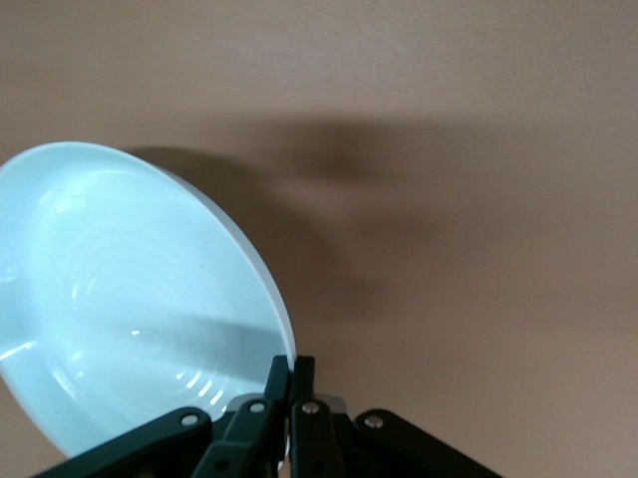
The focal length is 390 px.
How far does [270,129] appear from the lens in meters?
0.204

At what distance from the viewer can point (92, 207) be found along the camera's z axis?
0.584ft

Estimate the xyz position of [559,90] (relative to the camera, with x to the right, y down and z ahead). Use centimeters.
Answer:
(12.1, -7.6, 19.3)

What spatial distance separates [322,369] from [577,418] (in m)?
0.182

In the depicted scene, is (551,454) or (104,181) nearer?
(104,181)

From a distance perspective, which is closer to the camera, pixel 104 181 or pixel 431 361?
pixel 104 181

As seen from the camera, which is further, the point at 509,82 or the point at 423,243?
the point at 423,243

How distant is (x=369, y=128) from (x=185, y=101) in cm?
9.7

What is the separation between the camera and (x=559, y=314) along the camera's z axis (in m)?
0.238

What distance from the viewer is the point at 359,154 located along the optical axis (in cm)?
20.7

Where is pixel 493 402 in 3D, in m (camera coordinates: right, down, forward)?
(0.119, 0.112, 0.263)

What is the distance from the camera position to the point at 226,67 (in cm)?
19.3

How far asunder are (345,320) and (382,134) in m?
0.114

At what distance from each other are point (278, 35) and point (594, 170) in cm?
18.1

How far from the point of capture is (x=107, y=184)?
0.172m

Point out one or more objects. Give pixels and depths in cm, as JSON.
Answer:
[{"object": "plate", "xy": [120, 298], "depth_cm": 19.3}]

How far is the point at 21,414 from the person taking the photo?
0.277 meters

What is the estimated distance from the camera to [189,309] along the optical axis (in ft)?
0.608
